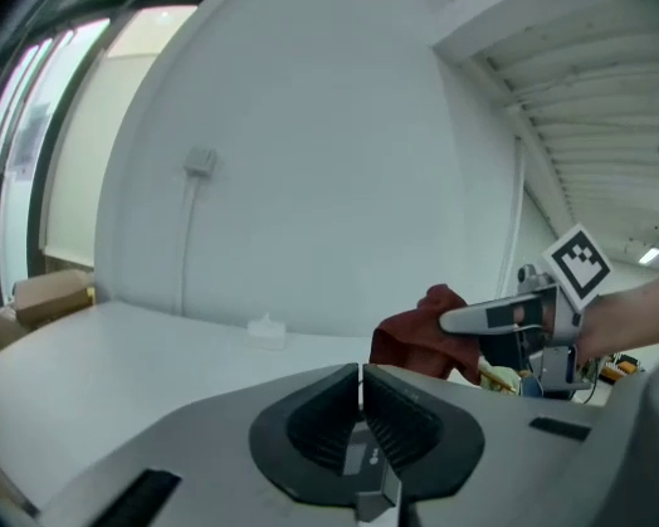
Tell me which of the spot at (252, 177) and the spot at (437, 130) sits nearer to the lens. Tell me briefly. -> The spot at (252, 177), I think.
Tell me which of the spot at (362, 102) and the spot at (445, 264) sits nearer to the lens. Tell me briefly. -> The spot at (362, 102), I think.
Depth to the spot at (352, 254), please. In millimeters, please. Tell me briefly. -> Depth: 715mm.
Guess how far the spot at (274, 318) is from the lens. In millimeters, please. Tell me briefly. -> I'd say 658mm.
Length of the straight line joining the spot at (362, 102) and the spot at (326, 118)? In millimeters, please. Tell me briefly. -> roughly 190mm
